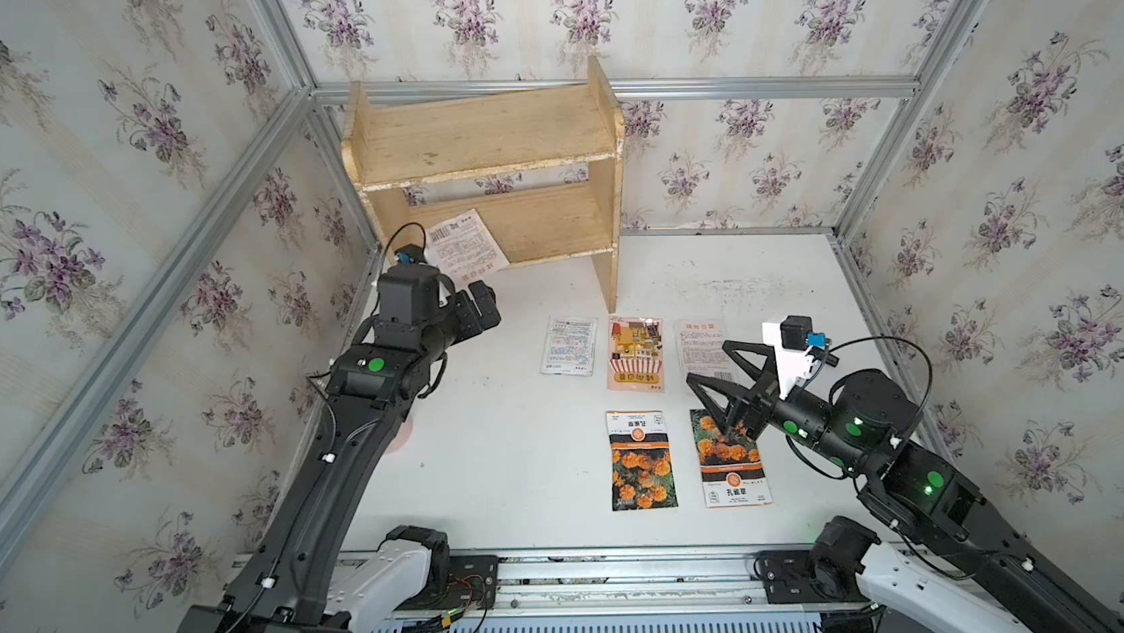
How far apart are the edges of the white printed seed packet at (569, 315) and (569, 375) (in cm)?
13.5
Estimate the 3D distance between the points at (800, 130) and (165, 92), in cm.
111.5
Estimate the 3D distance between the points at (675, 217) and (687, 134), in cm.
22.9
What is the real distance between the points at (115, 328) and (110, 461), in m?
0.158
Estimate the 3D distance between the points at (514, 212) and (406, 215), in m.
0.209
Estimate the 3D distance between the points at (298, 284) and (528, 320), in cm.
45.4
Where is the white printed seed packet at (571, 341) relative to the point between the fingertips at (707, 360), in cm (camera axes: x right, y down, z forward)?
-19.6, 2.5, 38.5
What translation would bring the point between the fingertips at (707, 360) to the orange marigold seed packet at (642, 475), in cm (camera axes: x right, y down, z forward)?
-6.4, 23.4, 20.9
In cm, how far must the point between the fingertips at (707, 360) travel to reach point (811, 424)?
14.3
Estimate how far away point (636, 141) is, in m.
1.097
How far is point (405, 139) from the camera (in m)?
0.765
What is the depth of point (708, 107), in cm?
103.2
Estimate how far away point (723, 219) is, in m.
1.260
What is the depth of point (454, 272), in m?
0.867
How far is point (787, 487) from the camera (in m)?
0.839
